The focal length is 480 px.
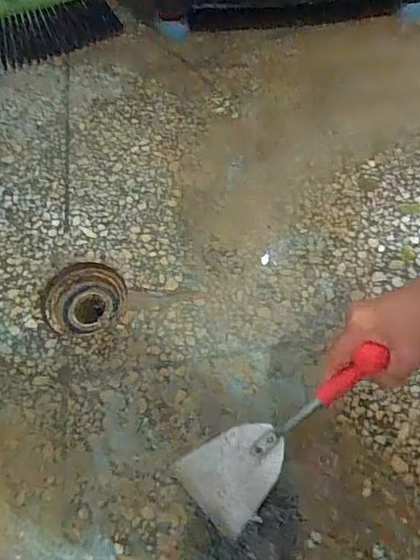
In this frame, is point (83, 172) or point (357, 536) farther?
point (83, 172)

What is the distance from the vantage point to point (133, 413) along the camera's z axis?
551 millimetres

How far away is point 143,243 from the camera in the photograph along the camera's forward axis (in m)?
0.67

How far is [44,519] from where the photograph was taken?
0.50m

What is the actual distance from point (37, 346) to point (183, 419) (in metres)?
0.20

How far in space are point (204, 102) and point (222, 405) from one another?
513 mm

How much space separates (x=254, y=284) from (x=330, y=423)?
194mm

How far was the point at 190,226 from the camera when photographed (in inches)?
26.82

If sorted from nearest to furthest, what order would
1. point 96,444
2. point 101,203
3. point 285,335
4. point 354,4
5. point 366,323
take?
point 366,323
point 96,444
point 285,335
point 101,203
point 354,4

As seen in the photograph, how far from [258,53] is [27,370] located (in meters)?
0.67

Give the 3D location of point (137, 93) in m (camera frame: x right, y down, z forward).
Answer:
(-0.128, -0.330, 0.837)

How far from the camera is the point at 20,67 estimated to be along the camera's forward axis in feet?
2.82

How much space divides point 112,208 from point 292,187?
0.27 m

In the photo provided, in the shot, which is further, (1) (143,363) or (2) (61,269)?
(2) (61,269)

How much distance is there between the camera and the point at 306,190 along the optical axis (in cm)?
70.9

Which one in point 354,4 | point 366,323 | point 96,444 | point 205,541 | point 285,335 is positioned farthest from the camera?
point 354,4

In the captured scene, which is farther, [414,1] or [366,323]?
[414,1]

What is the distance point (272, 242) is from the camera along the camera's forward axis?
2.174 feet

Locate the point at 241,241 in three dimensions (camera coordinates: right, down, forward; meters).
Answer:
(0.044, -0.054, 0.667)

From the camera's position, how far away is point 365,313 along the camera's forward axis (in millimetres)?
407

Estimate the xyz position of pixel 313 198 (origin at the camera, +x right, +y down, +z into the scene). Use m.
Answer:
(0.152, -0.120, 0.702)

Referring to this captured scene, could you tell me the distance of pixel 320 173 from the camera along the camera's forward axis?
72.7 cm

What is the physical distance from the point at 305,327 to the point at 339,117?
41.4 cm
